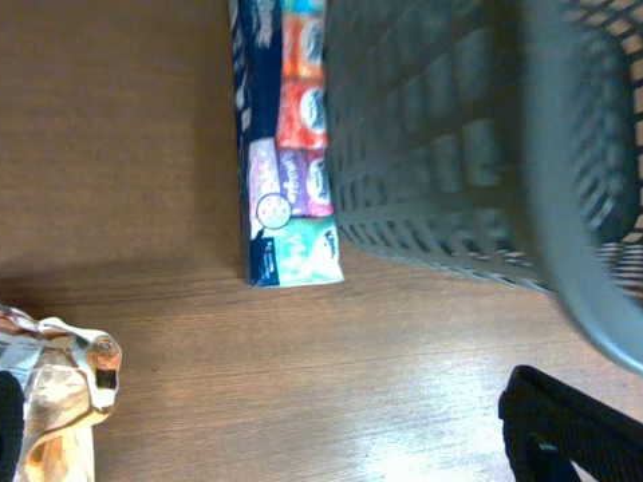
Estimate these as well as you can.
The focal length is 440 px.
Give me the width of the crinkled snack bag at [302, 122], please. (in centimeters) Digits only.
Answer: 3.5
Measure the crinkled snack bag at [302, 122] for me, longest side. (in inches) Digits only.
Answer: 2.1
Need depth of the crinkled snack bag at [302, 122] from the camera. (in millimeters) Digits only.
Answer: 339
